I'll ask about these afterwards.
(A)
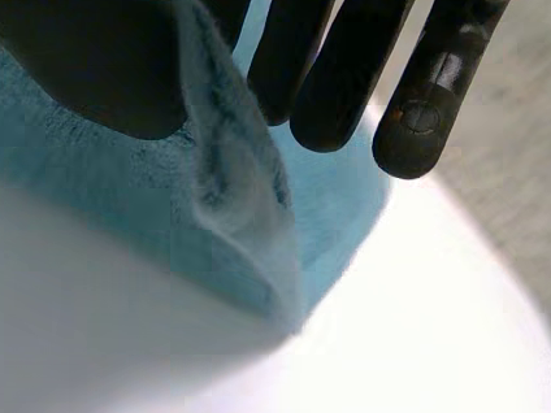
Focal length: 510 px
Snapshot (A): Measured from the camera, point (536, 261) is 58 centimetres away.
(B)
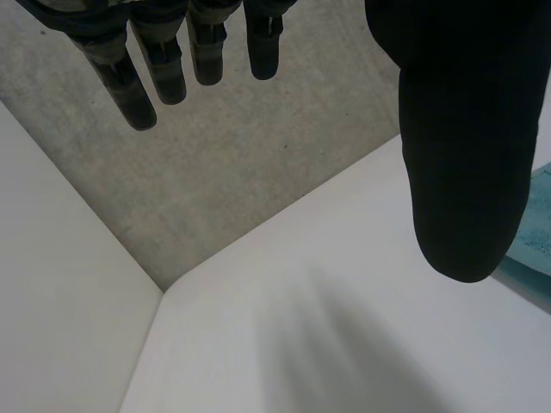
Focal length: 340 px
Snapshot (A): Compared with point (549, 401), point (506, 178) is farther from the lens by 10 centimetres.
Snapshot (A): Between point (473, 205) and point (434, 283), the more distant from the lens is point (473, 205).
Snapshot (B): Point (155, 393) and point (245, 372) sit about 13 centimetres from each other.
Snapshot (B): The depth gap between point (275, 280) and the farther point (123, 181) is 18 centimetres.
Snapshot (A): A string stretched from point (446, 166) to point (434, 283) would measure 18 centimetres.
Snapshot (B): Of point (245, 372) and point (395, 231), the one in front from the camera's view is point (245, 372).
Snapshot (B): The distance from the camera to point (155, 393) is 37 centimetres.
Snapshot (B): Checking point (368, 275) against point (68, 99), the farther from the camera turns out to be point (68, 99).
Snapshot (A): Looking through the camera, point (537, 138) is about 54 centimetres away.
